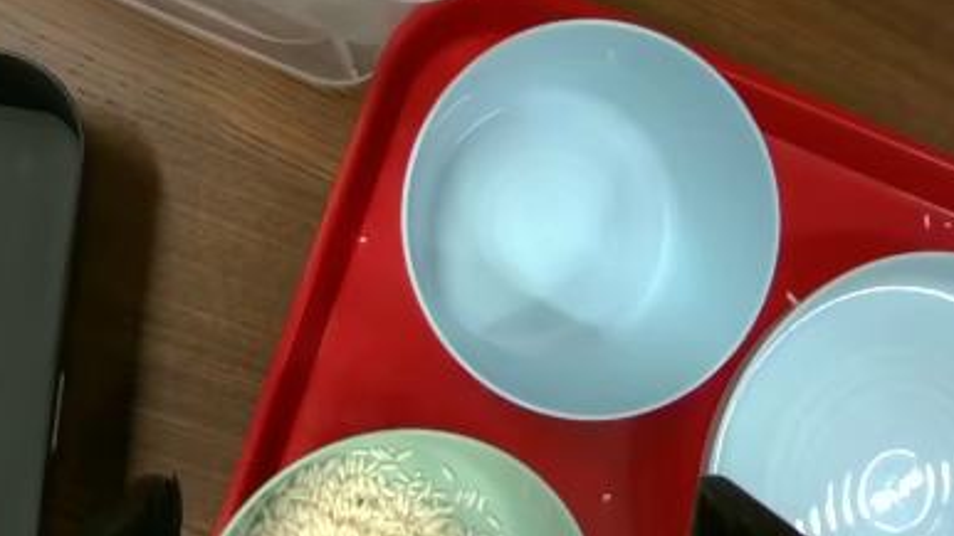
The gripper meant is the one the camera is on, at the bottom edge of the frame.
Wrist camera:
**Out of the red tray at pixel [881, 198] and the white-blue bowl at pixel [591, 206], which is closer to the end effector?**
The white-blue bowl.

